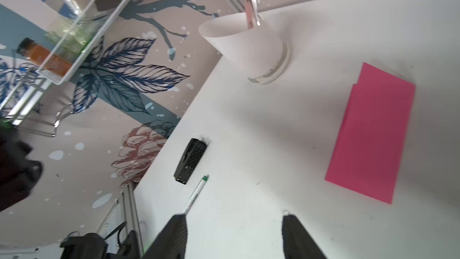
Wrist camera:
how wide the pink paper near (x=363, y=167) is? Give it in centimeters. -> around 7.7 cm
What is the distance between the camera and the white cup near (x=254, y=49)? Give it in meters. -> around 0.417 m
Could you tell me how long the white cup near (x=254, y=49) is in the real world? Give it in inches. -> around 7.1 in
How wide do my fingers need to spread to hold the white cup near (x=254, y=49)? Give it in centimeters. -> around 10.1 cm
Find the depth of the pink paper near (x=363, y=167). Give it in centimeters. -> around 24.8 cm
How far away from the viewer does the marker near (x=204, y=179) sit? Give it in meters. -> around 0.459 m
